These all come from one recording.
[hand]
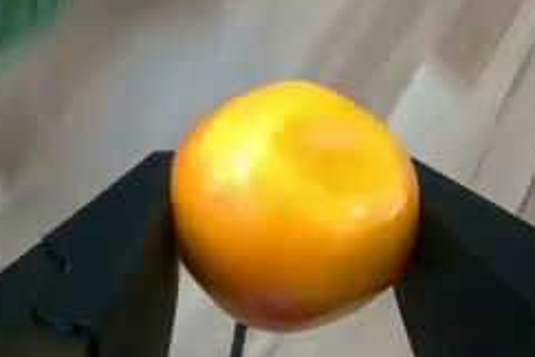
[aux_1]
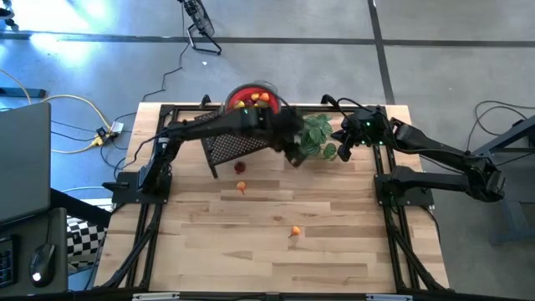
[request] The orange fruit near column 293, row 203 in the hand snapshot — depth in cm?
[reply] 8.5
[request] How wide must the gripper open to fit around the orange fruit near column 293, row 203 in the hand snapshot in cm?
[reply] 3.2
